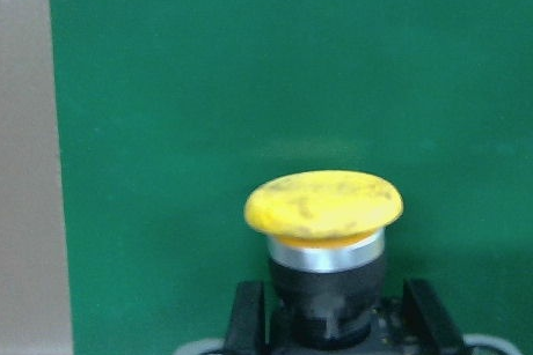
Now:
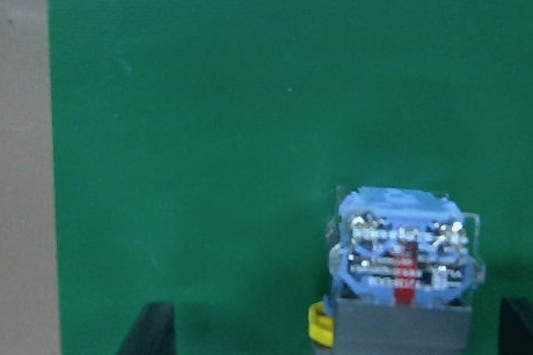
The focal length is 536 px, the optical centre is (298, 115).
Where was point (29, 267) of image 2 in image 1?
[14, 48]
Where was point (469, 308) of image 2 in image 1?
moved
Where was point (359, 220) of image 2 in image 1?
moved
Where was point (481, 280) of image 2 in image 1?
moved
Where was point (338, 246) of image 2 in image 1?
moved
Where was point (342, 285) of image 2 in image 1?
moved
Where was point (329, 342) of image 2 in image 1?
moved
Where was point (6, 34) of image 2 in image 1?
out of view
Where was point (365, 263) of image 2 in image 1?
moved
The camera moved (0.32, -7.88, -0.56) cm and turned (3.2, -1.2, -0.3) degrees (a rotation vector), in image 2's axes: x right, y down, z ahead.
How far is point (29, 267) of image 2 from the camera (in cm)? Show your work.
In image 1: (14, 48)
Lens distortion: small
With the camera's turn undone = (14, 48) rotated by (-3.2, 1.2, 0.3) degrees = (30, 77)
Disparity in y = 77 − 267 = -190 px
Pixels from centre = 77 − 115 = -38 px
Depth = (focal length × move down − pixels from centre × move ahead) / disparity = (536 × (-7.88) − (-38) × (-0.56)) / (-190) = (-4223.68 − 21.28) / (-190) = -4244.96 / (-190) = 22.3 cm
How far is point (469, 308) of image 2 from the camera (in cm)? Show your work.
In image 1: it moved, so can't triangulate
Depth by eye ≈ 13.8 cm
